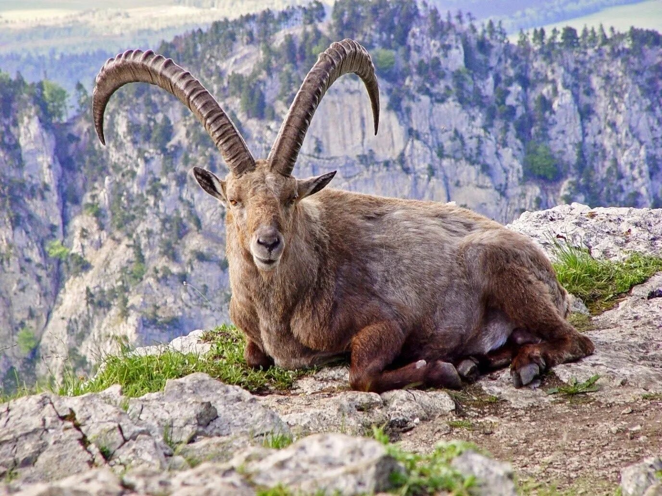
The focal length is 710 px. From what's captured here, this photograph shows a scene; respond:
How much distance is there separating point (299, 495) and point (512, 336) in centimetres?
614

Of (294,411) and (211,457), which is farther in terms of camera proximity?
(294,411)

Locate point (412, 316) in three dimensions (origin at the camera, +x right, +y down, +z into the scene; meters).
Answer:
(0.98, 0.83, 8.55)

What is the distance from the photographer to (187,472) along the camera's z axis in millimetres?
3602

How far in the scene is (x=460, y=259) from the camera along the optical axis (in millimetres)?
8914

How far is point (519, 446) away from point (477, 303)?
2570mm

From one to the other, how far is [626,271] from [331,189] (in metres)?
5.22

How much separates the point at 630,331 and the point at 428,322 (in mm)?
3081

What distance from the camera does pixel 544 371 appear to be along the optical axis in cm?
827

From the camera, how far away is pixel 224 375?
331 inches

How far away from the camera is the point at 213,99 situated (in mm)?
8234

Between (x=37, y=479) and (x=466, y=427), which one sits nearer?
(x=37, y=479)

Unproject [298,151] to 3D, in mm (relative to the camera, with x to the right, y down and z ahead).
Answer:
(-369, -1107, 8086)

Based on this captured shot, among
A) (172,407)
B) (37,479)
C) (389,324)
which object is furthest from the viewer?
(389,324)

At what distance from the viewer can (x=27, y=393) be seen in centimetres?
738

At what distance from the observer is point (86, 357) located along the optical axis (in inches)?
405

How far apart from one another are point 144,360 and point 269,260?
242cm

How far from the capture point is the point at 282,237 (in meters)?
7.30

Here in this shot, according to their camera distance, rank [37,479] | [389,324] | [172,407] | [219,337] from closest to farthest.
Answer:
[37,479], [172,407], [389,324], [219,337]

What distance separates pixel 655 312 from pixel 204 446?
747 centimetres

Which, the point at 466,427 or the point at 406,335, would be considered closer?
the point at 466,427

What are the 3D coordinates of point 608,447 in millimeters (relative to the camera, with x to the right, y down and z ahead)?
(2467, 1779, 6277)

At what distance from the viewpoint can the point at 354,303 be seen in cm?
838
